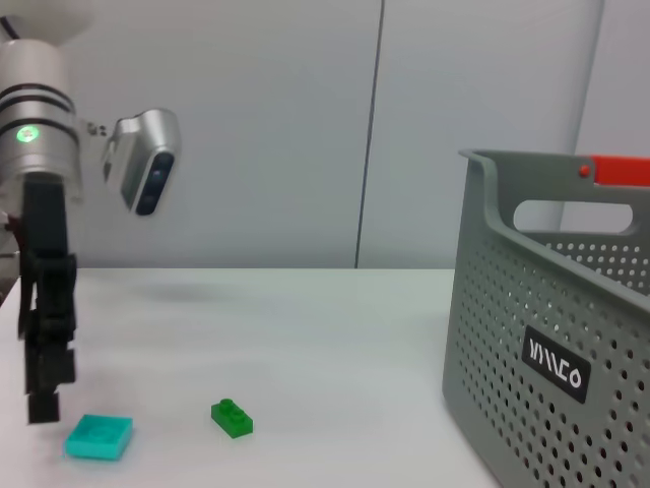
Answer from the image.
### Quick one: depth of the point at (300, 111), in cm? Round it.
78 centimeters

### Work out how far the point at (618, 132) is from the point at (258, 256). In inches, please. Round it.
18 inches

